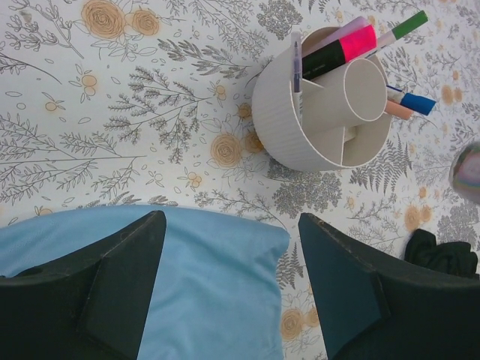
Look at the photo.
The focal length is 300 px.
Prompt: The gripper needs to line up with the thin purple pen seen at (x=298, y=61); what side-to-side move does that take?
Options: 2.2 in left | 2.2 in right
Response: 2.2 in right

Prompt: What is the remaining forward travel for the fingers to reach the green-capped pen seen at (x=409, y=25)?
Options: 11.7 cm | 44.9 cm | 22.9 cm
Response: 22.9 cm

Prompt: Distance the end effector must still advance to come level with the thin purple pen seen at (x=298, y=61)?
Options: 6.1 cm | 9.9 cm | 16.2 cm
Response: 16.2 cm

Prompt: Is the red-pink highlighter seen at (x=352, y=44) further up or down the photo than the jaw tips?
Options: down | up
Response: up

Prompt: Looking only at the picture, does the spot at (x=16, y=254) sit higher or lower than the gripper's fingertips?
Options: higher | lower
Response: lower

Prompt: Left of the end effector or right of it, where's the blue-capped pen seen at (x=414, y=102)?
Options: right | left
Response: right

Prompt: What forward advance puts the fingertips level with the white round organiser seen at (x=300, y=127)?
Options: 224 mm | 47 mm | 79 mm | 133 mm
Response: 133 mm

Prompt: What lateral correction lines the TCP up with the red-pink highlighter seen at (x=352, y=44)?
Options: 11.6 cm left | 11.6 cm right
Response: 11.6 cm right

